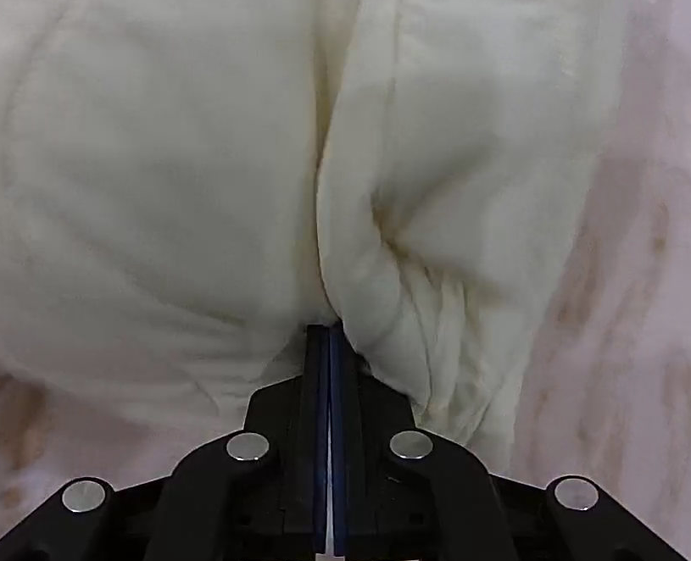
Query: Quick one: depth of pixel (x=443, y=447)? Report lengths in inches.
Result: 3.2
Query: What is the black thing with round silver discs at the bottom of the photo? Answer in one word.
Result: Gripper
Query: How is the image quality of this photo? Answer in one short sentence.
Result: The photo is rather dim and soft, with little fine detail.
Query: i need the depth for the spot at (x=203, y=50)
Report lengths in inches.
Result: 4.5
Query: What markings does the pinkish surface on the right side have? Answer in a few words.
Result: Blurry brownish streaks
